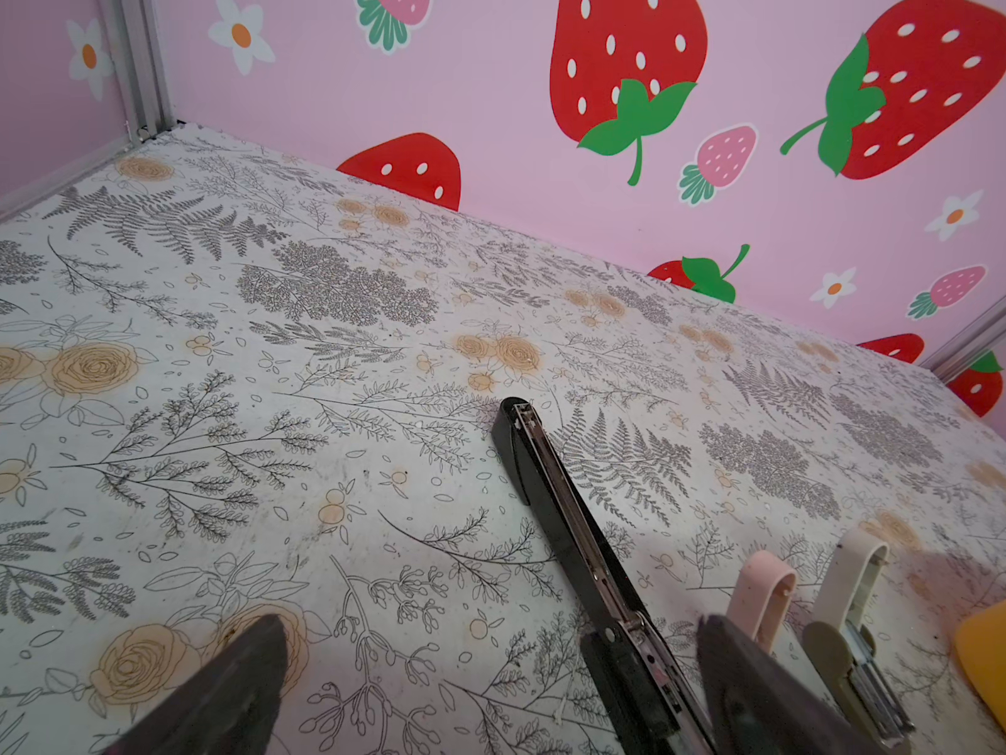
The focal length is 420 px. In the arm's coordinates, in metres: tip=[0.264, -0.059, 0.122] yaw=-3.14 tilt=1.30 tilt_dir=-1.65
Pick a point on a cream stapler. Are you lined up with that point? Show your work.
Cream stapler: pixel (849, 574)
Going straight down, the gripper lands at: (405, 750)
Error right in the image ≈ 0.236 m
Error up in the image ≈ 0.077 m
Image right, in the arm's axes = (cos(yaw), sin(yaw)) = (cos(-3.14), sin(-3.14)) = (-1.000, -0.002)
Image up, in the arm's axes = (-sin(yaw), cos(yaw)) = (0.002, -1.000)
Move = error right × image right + error up × image up = 0.236 × (-1.000, -0.002) + 0.077 × (0.002, -1.000) = (-0.236, -0.077) m
New position = tip + move = (0.264, -0.059) + (-0.236, -0.077) = (0.028, -0.136) m
Distance to move = √((-0.236)² + (-0.077)²) = 0.248 m
Lined up (within 0.02 m)? 0.248 ≥ 0.02, so no
